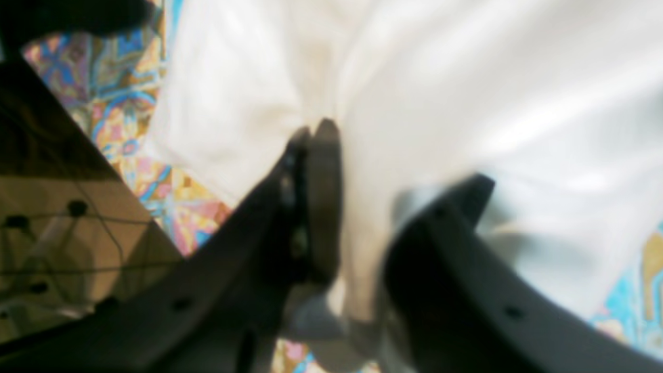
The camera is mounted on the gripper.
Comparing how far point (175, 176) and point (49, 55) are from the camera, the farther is point (49, 55).
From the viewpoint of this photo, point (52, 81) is 12.9 inches away.
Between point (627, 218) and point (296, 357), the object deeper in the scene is point (296, 357).
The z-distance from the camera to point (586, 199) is 5.8 inches.
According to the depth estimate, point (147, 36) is 11.0 inches from the camera.
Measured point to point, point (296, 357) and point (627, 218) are 7.2 inches apart.
